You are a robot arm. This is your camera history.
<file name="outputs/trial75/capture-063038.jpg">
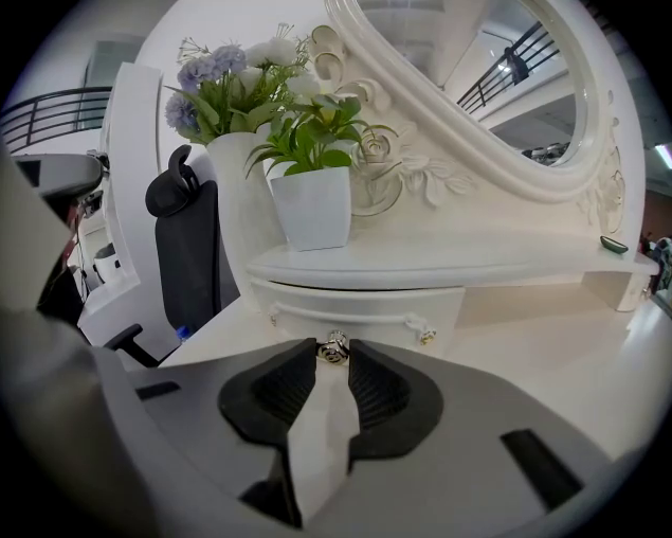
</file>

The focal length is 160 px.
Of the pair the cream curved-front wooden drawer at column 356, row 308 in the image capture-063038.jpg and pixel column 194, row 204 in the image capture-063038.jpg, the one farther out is pixel column 194, row 204 in the image capture-063038.jpg.
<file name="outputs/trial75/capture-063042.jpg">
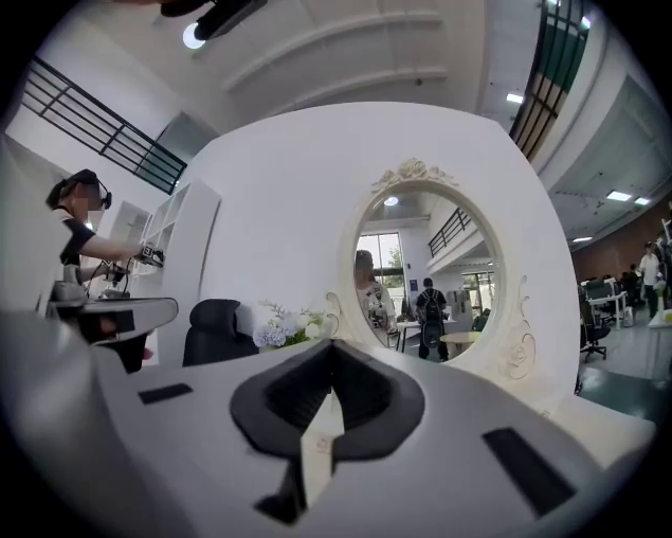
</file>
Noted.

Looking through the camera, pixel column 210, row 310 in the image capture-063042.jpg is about 24.6 inches away.
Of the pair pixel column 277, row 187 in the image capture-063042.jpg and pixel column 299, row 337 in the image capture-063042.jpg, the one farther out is pixel column 277, row 187 in the image capture-063042.jpg.
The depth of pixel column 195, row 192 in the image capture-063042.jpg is 31.7 inches.
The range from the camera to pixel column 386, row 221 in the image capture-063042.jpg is 20.6 inches.
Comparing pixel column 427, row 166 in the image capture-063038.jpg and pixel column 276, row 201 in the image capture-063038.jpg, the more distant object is pixel column 427, row 166 in the image capture-063038.jpg.
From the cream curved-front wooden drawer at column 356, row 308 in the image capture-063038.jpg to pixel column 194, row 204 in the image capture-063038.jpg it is 19.2 inches.
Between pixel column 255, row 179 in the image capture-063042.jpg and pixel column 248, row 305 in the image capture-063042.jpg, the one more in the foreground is pixel column 248, row 305 in the image capture-063042.jpg.
